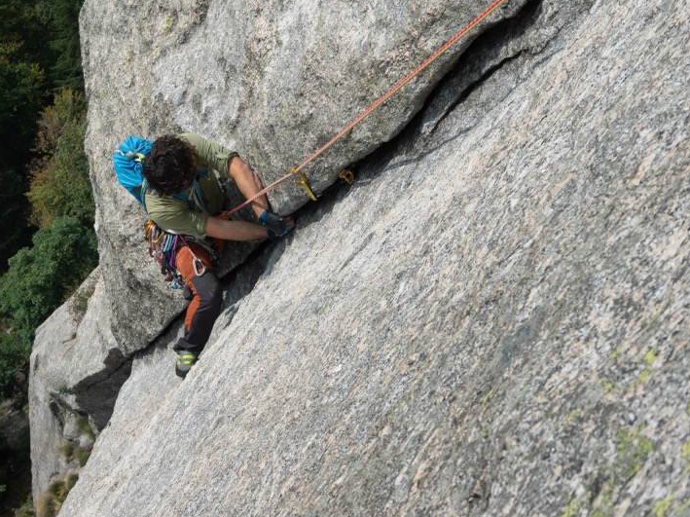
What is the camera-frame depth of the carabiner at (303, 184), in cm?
721.5
